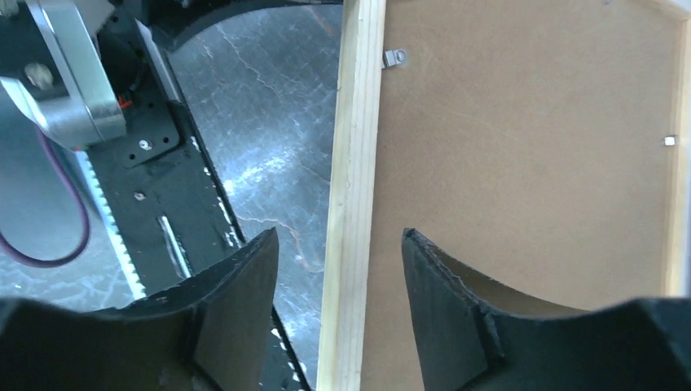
larger camera distance the point at <192, 365> or the point at <286, 72> - the point at <286, 72>
depth reading for the point at <493, 284> - 8.8 cm
the point at <437, 270> distance to camera - 9.6 cm
which farther the point at <459, 230> vs the point at <176, 102> - the point at <176, 102>
distance camera to the point at <392, 171> - 17.1 cm
